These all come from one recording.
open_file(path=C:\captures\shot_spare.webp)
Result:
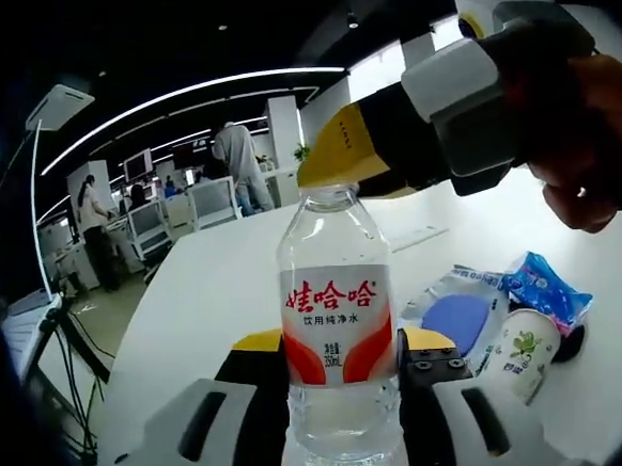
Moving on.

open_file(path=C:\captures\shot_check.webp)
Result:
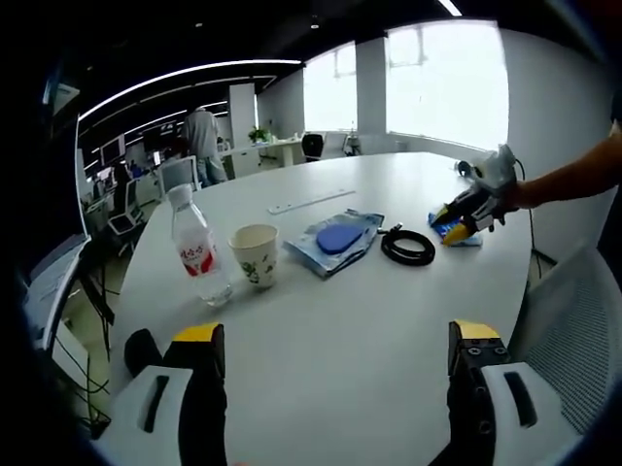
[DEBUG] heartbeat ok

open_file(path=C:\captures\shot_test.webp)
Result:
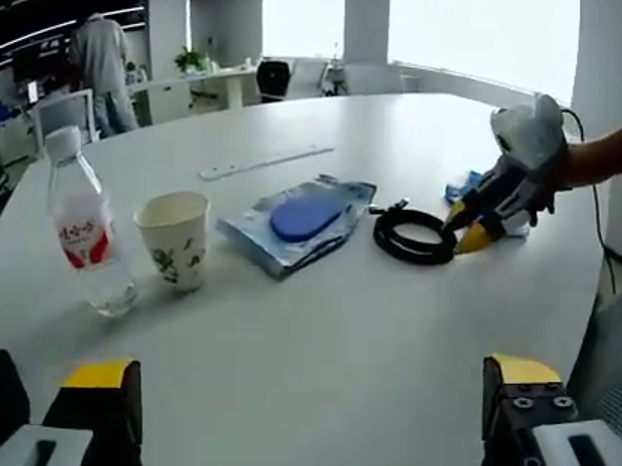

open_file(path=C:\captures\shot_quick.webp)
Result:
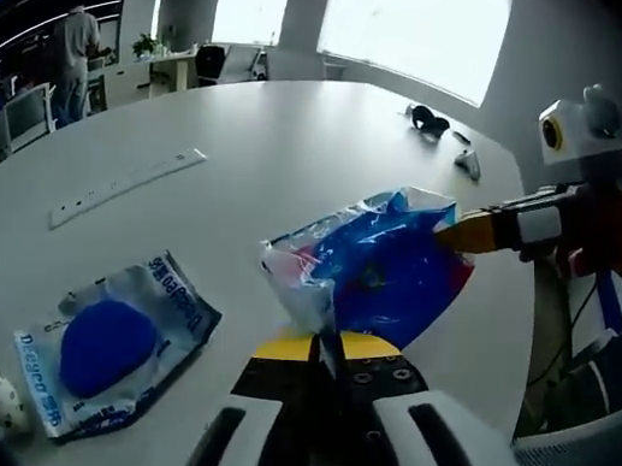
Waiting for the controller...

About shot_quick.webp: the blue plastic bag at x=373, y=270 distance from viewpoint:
150 mm
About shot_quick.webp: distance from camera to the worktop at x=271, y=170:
405 mm
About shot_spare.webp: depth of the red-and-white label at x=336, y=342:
76 mm
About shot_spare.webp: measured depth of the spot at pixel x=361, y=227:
92 mm
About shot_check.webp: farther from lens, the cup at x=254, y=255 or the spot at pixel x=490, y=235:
the spot at pixel x=490, y=235
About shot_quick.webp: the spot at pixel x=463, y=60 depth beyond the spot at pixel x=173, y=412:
1301 mm
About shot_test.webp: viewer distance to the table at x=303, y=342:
251 mm
